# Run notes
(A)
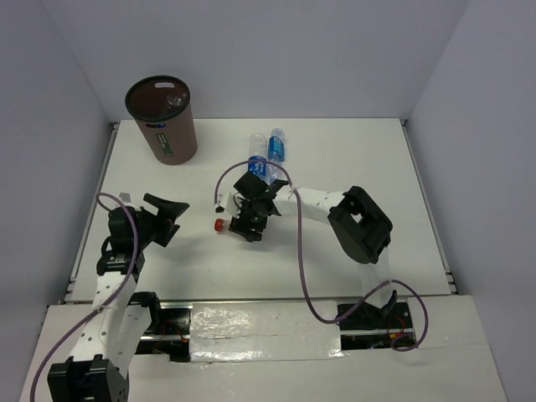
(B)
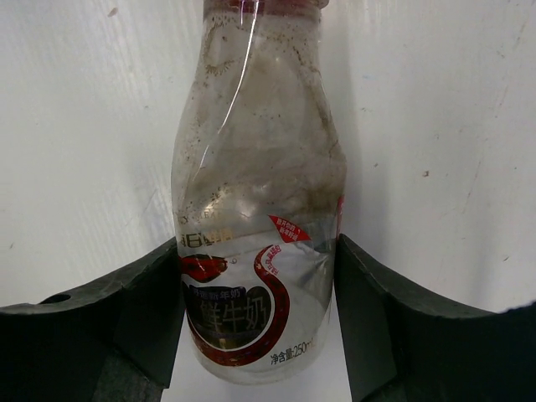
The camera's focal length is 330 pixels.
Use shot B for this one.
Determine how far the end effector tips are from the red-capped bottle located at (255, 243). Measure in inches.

1.7 inches

